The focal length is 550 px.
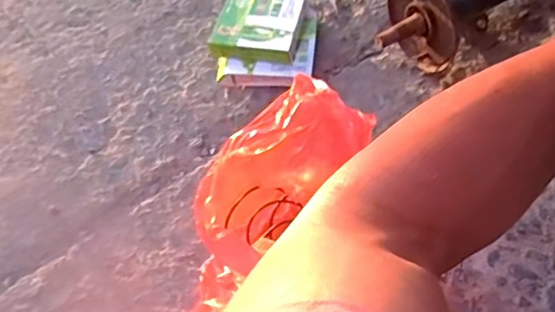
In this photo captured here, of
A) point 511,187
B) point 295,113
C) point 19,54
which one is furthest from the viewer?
point 19,54

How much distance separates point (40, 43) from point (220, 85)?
12.20 inches

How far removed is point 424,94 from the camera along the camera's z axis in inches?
31.43

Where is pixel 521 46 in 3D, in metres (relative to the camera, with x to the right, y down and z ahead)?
(0.381, -0.171, 0.825)

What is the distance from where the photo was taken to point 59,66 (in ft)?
2.976

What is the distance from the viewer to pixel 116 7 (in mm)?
963

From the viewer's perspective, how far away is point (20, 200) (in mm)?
789

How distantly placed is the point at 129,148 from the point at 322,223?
616mm

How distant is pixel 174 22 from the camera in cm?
93.1

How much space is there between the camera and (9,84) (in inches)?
35.46

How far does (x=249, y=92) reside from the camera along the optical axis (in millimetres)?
838

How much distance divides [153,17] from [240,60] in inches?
8.06

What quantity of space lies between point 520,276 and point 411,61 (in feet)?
1.187

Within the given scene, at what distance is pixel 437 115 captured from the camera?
0.274 meters

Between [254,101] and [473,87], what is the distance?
56.1 cm

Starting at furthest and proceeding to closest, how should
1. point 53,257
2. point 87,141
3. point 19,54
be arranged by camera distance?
point 19,54 > point 87,141 > point 53,257

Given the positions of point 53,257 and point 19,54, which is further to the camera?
point 19,54

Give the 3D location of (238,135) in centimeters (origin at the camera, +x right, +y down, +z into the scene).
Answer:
(-3.4, -1.8, 52.4)

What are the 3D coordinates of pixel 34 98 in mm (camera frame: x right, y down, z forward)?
(-360, -84, 881)

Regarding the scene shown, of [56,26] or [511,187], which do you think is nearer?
[511,187]

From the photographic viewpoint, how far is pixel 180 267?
70.5cm

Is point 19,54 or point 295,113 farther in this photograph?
point 19,54

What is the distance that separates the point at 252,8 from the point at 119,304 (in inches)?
18.62
